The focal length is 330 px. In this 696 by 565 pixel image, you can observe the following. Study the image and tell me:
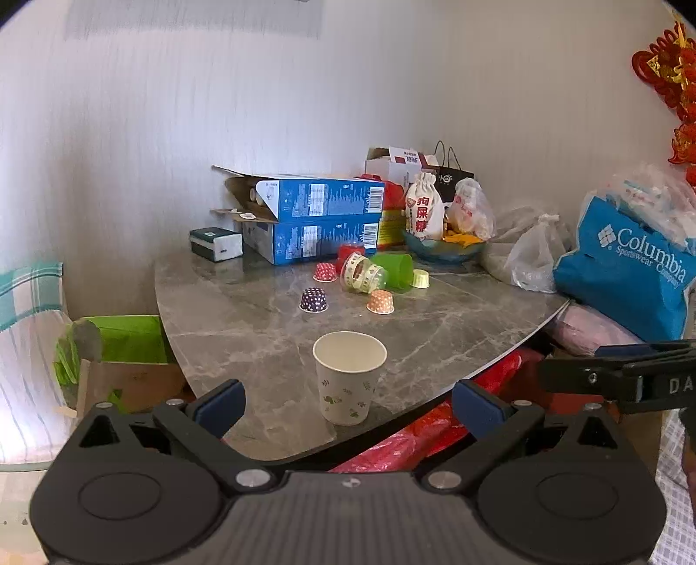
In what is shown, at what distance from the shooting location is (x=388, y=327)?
51.5 cm

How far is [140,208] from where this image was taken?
2.304ft

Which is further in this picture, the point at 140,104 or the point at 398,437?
the point at 140,104

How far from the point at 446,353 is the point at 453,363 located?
2.3cm

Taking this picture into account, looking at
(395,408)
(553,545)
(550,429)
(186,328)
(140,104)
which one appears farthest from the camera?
(140,104)

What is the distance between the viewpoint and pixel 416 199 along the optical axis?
81.3 centimetres

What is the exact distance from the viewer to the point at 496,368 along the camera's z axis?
2.271ft

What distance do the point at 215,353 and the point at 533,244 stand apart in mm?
789

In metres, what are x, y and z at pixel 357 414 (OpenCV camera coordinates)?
(0.010, 0.107, 0.315)

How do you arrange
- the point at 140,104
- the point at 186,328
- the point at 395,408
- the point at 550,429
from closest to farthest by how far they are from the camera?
the point at 550,429 < the point at 395,408 < the point at 186,328 < the point at 140,104

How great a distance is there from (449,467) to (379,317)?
0.486 meters

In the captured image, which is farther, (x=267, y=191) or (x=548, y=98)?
(x=548, y=98)

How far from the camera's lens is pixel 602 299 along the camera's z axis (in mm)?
602

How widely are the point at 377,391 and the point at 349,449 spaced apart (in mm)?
81

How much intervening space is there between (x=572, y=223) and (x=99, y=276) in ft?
4.797

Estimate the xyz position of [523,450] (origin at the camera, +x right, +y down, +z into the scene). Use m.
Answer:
(0.048, 0.039, 0.073)

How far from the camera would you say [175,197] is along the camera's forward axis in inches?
29.64

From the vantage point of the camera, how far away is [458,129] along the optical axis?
44.77 inches

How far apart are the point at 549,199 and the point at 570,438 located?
1153mm

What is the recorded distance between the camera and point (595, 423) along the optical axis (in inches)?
2.86

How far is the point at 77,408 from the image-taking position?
377 mm

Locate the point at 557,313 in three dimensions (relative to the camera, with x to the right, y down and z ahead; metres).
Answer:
(0.516, 0.013, 0.680)

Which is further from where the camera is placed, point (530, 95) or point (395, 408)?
point (530, 95)
